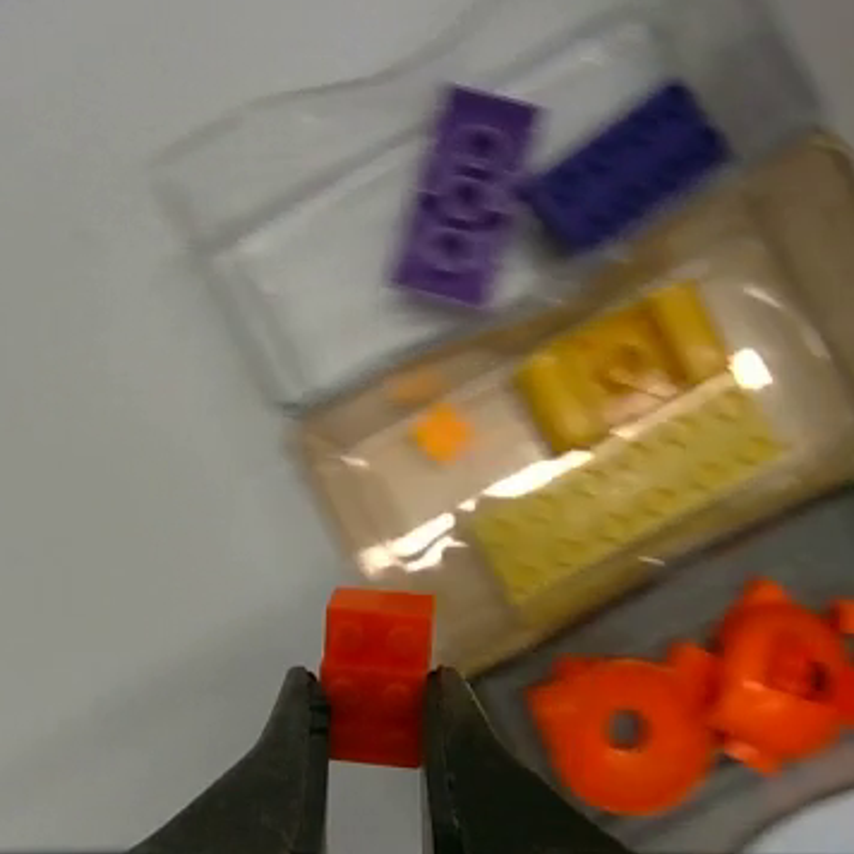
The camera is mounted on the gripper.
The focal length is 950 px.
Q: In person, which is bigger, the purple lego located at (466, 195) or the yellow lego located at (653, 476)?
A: the yellow lego
